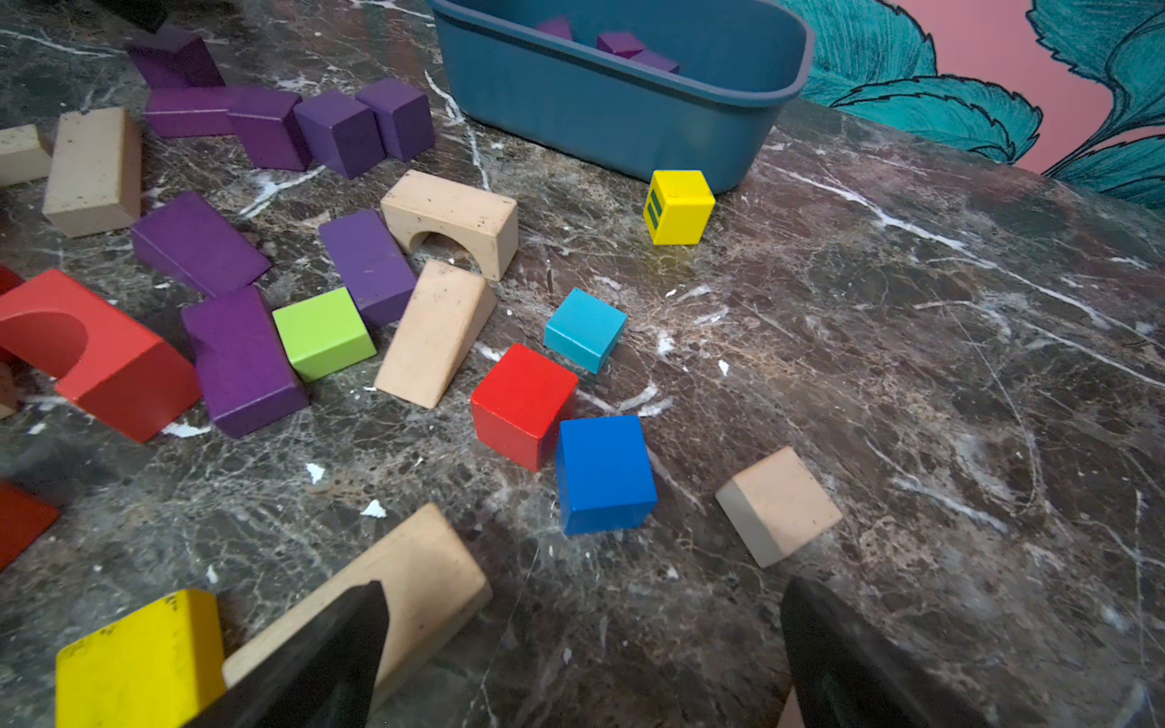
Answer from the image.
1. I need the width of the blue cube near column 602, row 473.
The blue cube near column 602, row 473 is approximately 3.1 centimeters in width.
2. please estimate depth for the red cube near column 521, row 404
The range from the camera to the red cube near column 521, row 404 is 14.5 centimeters.
